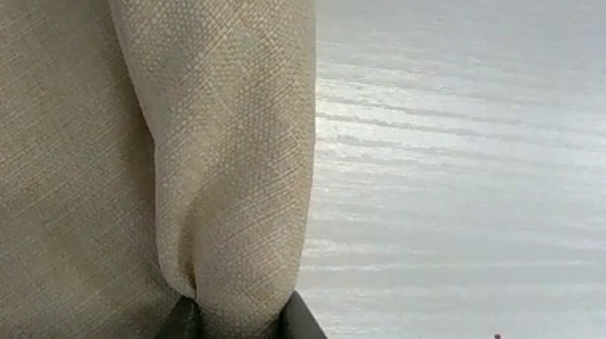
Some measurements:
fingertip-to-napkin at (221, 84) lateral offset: Left by 0.3cm
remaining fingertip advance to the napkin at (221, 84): 2.7cm
